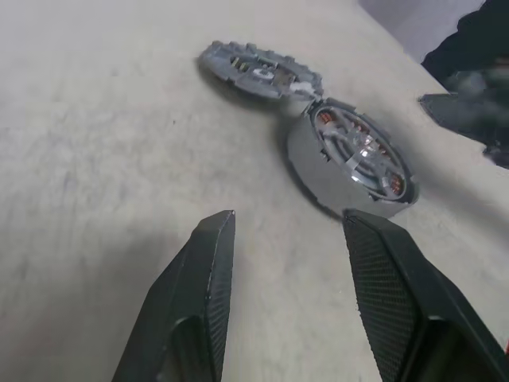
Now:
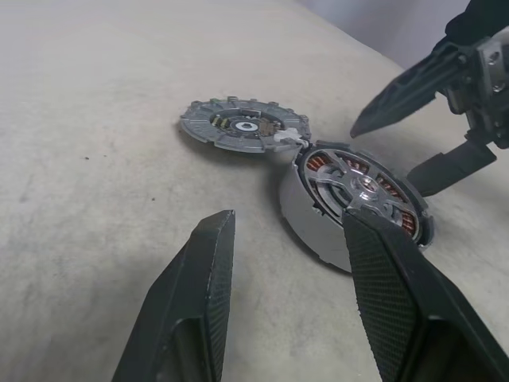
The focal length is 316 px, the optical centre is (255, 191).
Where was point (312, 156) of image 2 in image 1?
[321, 111]
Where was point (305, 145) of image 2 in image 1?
[318, 99]
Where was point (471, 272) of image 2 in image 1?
[443, 237]
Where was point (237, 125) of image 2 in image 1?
[255, 70]
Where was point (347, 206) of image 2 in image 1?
[348, 159]
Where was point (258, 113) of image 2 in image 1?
[275, 64]
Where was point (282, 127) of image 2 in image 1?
[297, 80]
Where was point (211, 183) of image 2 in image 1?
[226, 120]
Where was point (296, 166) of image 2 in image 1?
[308, 116]
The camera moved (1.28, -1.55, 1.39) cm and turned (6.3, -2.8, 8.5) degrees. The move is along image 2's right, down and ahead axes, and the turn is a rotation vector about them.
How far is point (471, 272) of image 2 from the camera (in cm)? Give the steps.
In image 1: (443, 237)
Lens distortion: small
With the camera's turn undone = (443, 237) rotated by (-6.3, 2.8, -8.5) degrees = (476, 244)
Shift in y = 244 - 272 = -28 px
Pixels from centre = 244 - 191 = 53 px
Depth = (focal length · move down - pixels from centre · move ahead) / shift = (316 · (-1.55) - 53 · 1.39) / (-28) = (-489.8 - 73.67) / (-28) = -563.47 / (-28) = 20.1 cm
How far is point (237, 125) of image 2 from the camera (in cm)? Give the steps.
In image 1: (255, 70)
Lens distortion: small
With the camera's turn undone = (255, 70) rotated by (-6.3, 2.8, -8.5) degrees = (255, 108)
Shift in x = 255 - 237 = 18 px
Pixels from centre = 255 - 255 = 0 px
Depth = (focal length · move right - pixels from centre · move ahead) / shift = (316 · 1.28 - 0 · 1.39) / 18 = (404.48 - 0) / 18 = 404.48 / 18 = 22.5 cm
